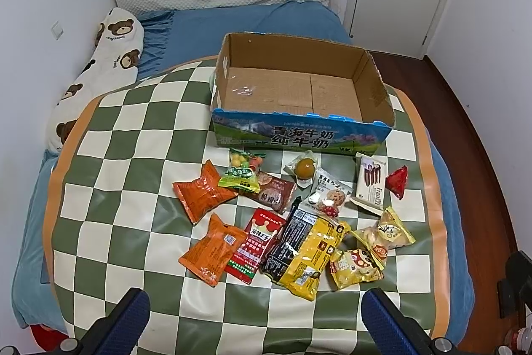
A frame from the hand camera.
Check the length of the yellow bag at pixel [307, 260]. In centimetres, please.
14.4 centimetres
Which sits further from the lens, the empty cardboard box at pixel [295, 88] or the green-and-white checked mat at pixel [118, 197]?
The empty cardboard box
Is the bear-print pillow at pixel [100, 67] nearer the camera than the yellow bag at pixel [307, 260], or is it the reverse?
The yellow bag
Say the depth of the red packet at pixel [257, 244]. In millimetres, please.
445 millimetres
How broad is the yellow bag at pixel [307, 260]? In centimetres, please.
9.0 centimetres
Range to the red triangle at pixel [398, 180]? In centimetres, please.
46.6 centimetres
